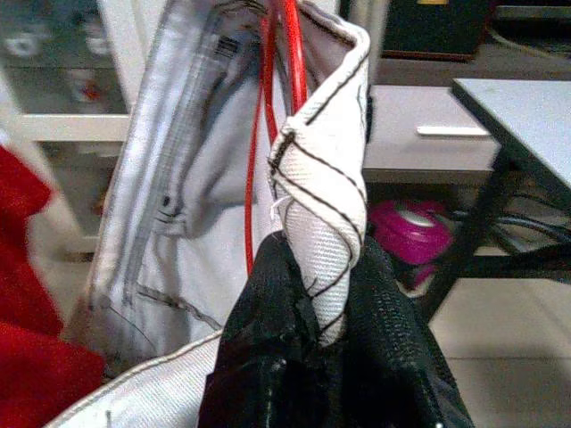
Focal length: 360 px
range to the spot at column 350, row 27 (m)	0.080
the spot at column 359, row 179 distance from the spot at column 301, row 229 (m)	0.013
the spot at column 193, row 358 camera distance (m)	0.092
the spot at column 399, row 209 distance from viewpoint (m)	0.938
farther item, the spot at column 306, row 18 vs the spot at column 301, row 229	spot at column 306, row 18
